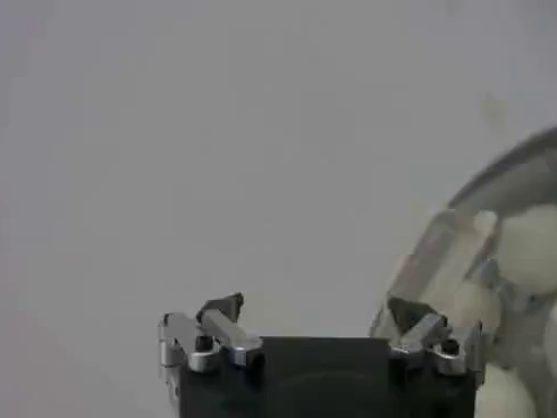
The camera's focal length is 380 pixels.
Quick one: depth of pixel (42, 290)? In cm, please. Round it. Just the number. 56
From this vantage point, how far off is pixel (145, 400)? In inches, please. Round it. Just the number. 22
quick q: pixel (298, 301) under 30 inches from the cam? yes
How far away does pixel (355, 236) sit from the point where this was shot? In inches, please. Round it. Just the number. 23
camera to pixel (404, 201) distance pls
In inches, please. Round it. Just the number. 22
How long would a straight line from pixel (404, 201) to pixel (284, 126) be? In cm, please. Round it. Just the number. 22
